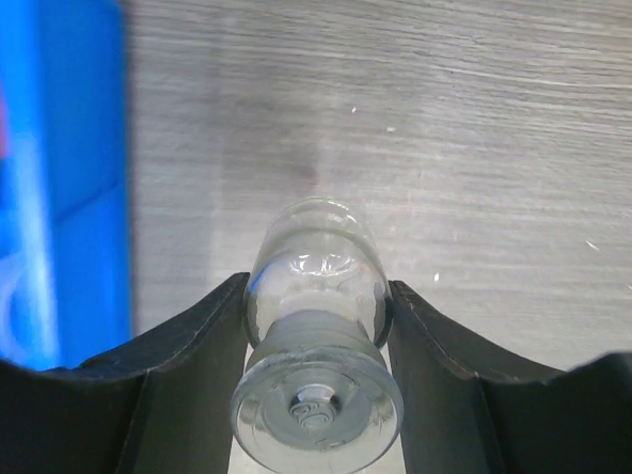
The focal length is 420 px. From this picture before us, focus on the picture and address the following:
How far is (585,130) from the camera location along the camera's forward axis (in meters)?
0.221

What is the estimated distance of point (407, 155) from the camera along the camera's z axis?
0.220 m

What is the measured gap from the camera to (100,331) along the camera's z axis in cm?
18.4

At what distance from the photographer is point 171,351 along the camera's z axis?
0.262ft

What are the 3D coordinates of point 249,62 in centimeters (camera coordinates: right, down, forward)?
(-3.2, -8.3, 20.0)

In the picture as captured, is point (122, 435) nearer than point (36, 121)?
Yes

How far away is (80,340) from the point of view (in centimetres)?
16.4

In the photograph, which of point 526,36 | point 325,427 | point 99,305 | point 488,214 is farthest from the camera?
point 488,214

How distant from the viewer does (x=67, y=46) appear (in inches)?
5.63

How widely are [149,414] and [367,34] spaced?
7.55 inches

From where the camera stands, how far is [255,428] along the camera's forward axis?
0.094 metres

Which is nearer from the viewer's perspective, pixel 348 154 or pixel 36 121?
pixel 36 121

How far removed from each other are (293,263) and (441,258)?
0.483 feet

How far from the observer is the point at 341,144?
216 mm

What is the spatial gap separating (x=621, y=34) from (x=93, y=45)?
24.5cm

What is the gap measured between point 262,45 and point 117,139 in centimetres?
8.0

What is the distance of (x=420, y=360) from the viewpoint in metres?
0.087

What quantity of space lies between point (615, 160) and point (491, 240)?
80 mm

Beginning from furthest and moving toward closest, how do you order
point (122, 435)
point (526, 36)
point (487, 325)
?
point (487, 325) → point (526, 36) → point (122, 435)

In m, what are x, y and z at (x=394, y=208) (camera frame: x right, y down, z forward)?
(0.043, -0.016, 0.230)

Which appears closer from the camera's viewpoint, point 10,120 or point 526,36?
point 10,120

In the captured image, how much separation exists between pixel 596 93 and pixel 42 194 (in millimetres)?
255

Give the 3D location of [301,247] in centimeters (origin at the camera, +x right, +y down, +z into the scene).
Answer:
(-0.4, 0.3, 12.4)
